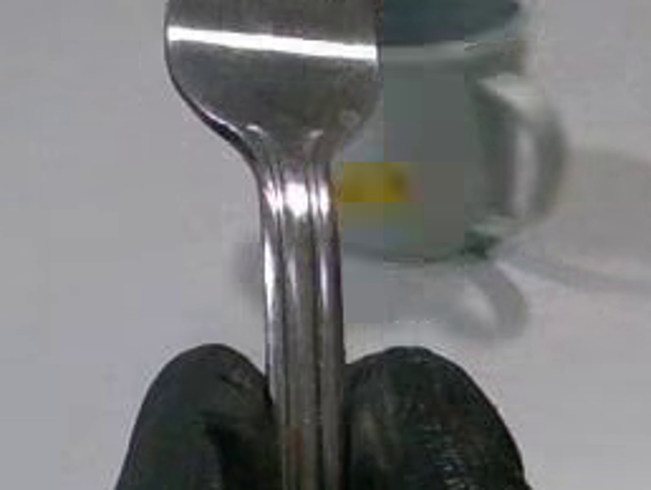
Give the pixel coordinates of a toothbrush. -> I don't see any toothbrush in this image.
